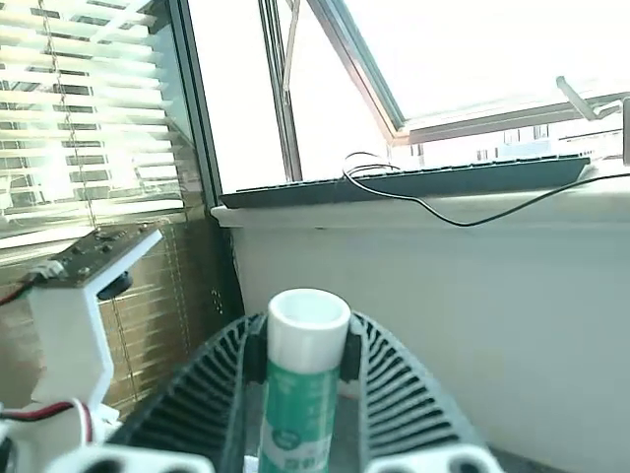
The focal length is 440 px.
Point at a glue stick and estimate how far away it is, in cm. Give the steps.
Pixel: (300, 395)
Edge pixels: (267, 379), (337, 383)
Apparent span = sqrt((337 - 267)**2 + (383 - 379)**2) = 70 px
Physical span ~ 1.8 cm
Depth = focal length * physical span / apparent span = 440 * 1.8 / 70 = 11.3 cm
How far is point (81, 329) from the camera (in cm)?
13.8
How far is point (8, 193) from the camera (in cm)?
48.4
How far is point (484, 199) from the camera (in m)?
0.357
